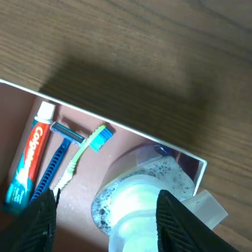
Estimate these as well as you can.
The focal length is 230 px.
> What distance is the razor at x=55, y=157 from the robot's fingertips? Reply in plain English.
The fingertips are 187 mm from the razor at x=55, y=157.
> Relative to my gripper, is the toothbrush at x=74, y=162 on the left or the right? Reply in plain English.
Left!
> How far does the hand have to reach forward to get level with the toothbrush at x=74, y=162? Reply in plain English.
About 154 mm.
